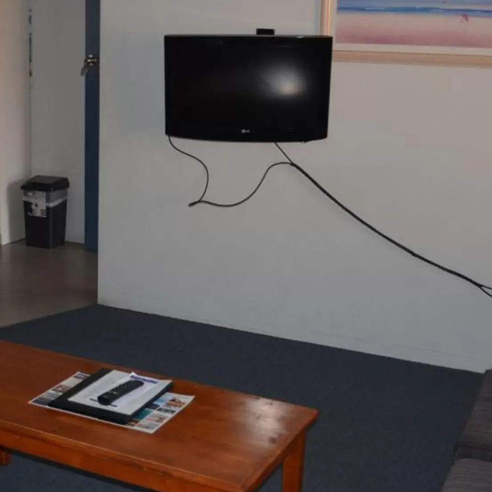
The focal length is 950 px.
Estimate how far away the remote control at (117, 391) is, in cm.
282.6
